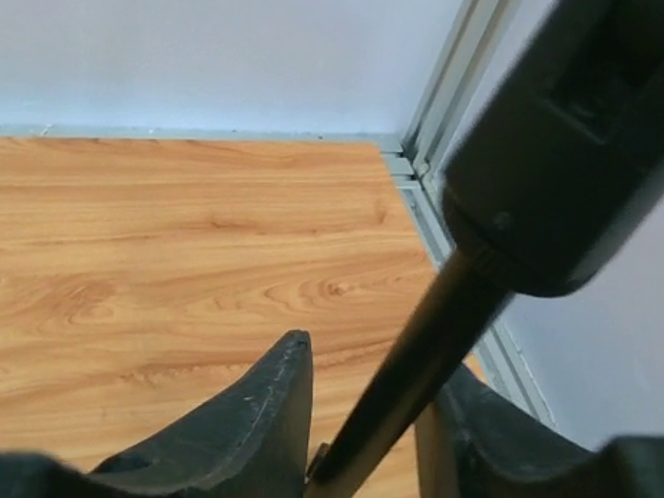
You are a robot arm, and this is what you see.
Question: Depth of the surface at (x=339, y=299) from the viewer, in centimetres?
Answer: Approximately 41.7 cm.

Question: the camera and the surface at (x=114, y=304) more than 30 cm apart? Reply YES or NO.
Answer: YES

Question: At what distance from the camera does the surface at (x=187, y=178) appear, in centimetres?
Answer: Somewhere near 45.4 cm.

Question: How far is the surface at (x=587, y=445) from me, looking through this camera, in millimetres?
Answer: 408 mm.

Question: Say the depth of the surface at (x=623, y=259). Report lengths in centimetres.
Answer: The surface at (x=623, y=259) sits about 37.9 cm away.

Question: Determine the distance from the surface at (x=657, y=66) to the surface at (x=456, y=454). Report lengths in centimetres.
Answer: Looks like 5.0 cm.

